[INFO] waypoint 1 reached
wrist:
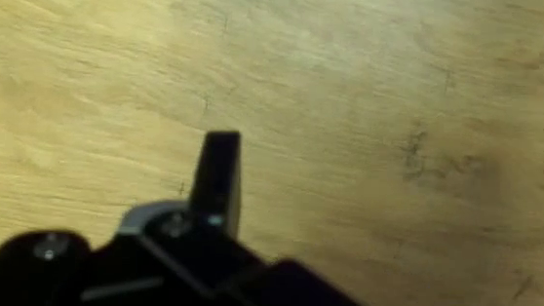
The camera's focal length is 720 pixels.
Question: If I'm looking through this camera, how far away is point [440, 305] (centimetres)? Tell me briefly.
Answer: 50.1 cm, roughly.

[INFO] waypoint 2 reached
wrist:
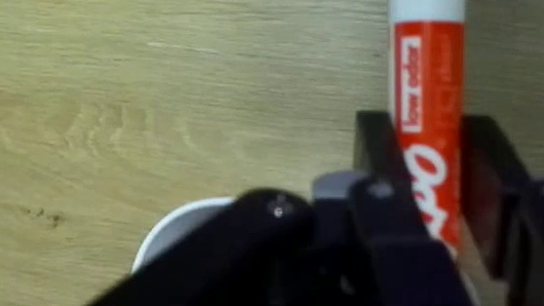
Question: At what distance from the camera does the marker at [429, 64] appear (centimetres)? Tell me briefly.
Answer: The camera is 16.4 cm from the marker at [429, 64].

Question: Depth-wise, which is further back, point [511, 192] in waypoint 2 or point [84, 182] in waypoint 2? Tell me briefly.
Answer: That's point [84, 182] in waypoint 2.

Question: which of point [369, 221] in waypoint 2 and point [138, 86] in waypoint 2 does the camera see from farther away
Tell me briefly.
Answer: That would be point [138, 86] in waypoint 2.

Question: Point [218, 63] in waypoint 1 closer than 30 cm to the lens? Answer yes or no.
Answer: no

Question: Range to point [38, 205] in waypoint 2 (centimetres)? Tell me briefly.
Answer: 44.2 cm from the camera.

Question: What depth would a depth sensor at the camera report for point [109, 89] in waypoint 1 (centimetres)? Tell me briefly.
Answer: About 48.9 cm from the camera.

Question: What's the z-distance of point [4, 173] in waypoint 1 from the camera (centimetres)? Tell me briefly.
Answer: Estimated at 51.2 cm.

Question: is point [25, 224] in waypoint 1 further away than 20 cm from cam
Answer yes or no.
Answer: yes

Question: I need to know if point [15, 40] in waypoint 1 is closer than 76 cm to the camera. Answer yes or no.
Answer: yes

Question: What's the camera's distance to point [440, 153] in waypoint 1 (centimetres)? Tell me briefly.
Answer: Estimated at 47.7 cm.

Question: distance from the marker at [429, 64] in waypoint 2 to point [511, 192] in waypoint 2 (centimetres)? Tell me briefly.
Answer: The distance is about 4.0 cm.

